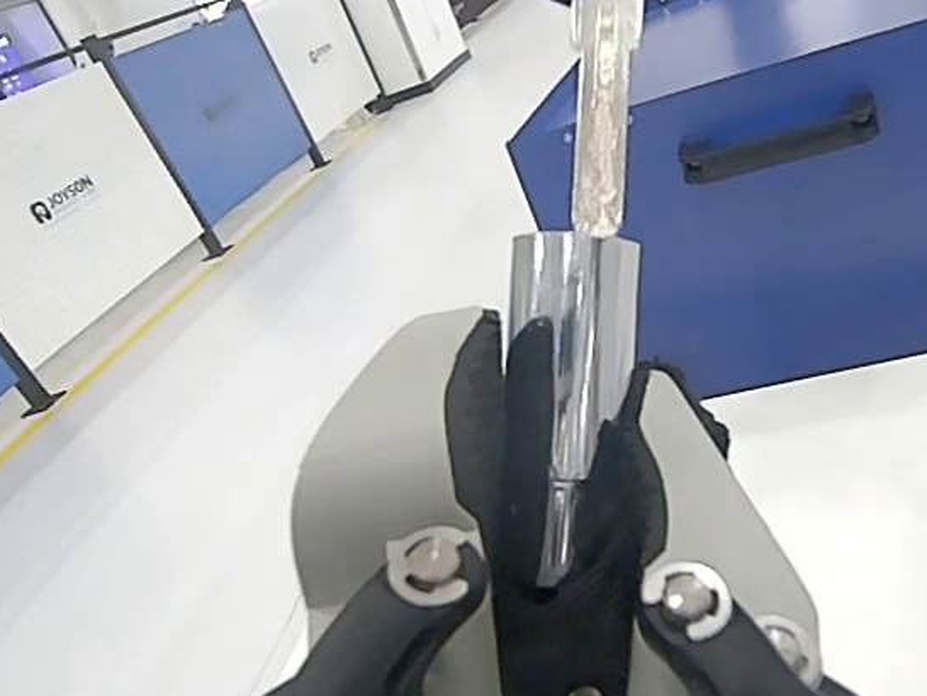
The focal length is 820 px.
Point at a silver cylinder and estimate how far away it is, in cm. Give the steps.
Position in the image: (584, 284)
Edge pixels: (556, 582), (577, 232)
Size in pixels = √((577 - 556)² + (582 - 232)²) = 351 px
Physical size ≈ 4.9 cm
Depth = focal length · physical size / size in pixels = 820 · 4.9 / 351 = 11.4 cm
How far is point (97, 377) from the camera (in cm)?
332.0
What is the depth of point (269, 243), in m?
4.15
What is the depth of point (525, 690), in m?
0.11
